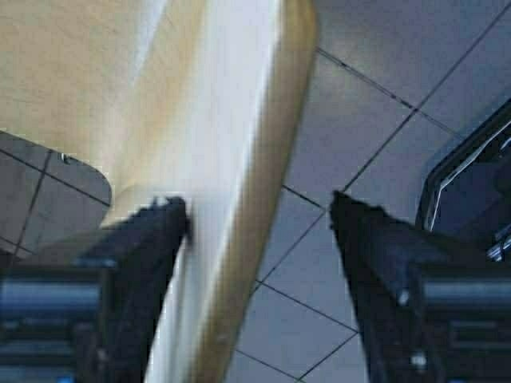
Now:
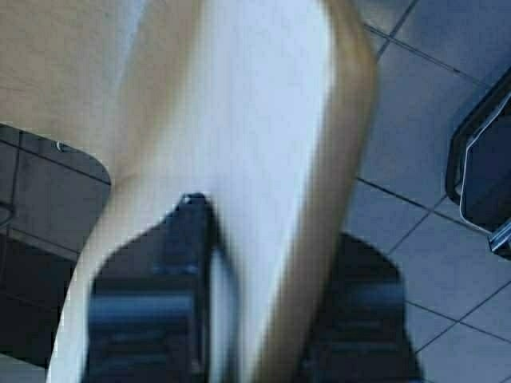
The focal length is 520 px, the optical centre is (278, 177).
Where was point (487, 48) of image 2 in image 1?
[462, 97]
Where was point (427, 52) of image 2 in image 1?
[406, 96]
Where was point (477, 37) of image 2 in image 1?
[454, 85]
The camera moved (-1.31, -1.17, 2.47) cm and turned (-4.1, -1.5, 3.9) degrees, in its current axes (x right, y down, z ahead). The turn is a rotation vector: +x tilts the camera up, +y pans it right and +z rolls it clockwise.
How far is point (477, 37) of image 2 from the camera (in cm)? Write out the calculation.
Match in image 1: (454, 85)
Lens distortion: small
Without the rotation = (454, 85) rotated by (4.1, 1.5, -3.9) degrees = (464, 32)
Parallax in x = 464 − 477 = -13 px
Pixels from centre = 464 − 278 = 186 px
Depth = (focal length × move right − pixels from centre × move ahead) ÷ parallax = (520 × (-1.31) − 186 × 2.47) ÷ (-13) = (-681.2 − 459.42) ÷ (-13) = -1140.62 ÷ (-13) = 87.7 cm
